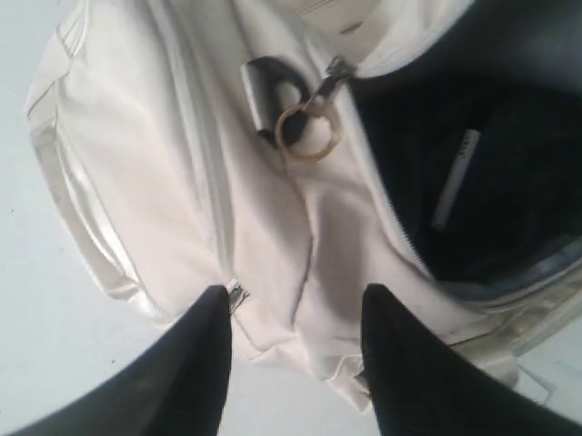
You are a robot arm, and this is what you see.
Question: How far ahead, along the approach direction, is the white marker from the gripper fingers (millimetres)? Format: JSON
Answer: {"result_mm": 264}

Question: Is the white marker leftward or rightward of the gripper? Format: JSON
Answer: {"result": "right"}

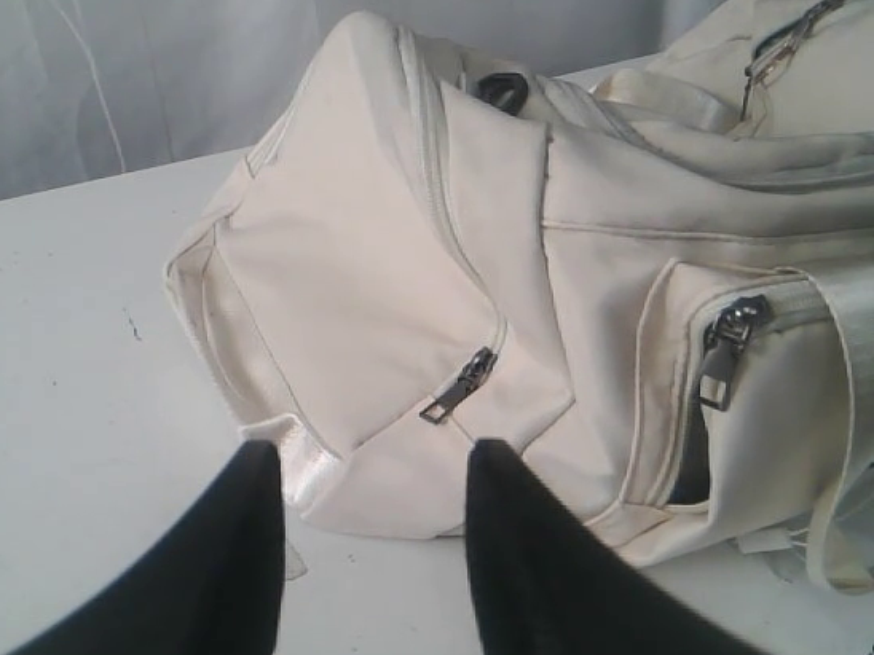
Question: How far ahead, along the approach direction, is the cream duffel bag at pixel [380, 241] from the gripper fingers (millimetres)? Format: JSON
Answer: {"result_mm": 218}

